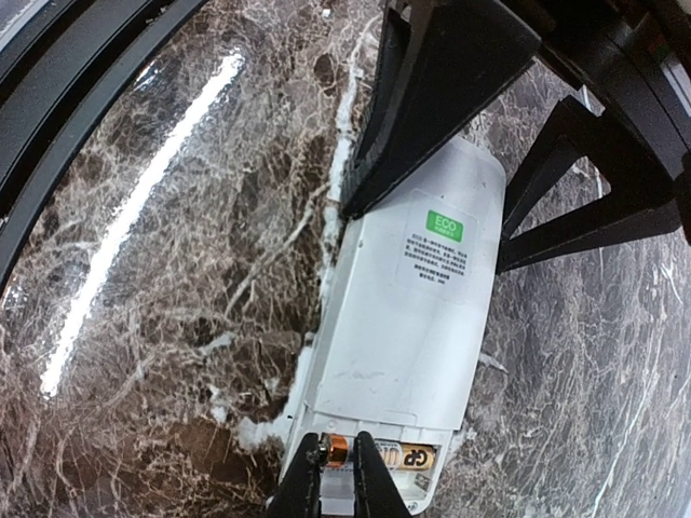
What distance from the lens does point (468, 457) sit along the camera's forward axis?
0.13 meters

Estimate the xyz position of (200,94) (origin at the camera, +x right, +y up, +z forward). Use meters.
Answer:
(-0.045, 0.056, 0.110)

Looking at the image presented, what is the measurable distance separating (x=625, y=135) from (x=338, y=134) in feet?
0.33

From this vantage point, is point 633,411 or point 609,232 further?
point 633,411

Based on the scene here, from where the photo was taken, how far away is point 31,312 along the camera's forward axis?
0.08 metres

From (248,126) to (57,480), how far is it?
0.437ft

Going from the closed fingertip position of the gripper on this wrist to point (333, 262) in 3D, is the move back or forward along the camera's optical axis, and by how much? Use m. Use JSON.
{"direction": "forward", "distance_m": 0.027}

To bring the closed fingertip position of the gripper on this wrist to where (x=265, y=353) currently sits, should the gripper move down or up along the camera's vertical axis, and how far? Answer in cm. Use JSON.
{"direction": "up", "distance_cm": 2.3}

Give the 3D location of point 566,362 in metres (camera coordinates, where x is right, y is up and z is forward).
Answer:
(0.118, -0.052, 0.159)

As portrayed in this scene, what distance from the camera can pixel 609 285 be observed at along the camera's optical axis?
18.1cm

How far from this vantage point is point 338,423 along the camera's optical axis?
9.9 centimetres

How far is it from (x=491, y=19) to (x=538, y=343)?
5.78 inches

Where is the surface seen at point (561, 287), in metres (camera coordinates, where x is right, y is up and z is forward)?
(0.114, -0.014, 0.162)

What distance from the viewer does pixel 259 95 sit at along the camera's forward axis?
4.63 inches

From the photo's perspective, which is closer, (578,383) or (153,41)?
(153,41)

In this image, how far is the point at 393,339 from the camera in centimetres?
10.5

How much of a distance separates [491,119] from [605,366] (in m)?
0.16

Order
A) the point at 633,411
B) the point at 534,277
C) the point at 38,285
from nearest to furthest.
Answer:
the point at 38,285 → the point at 534,277 → the point at 633,411

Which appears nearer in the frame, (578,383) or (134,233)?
(134,233)

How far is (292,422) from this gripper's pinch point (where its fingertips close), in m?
0.02

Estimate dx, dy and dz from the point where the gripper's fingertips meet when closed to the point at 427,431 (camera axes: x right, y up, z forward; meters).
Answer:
(0.029, -0.003, 0.015)

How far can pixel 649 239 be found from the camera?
0.21 metres

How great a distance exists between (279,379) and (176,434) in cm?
3.7

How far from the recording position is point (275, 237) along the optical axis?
114 millimetres

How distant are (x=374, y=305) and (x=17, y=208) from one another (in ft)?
0.38

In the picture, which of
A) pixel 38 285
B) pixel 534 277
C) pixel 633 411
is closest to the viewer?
pixel 38 285

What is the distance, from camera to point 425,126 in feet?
0.24
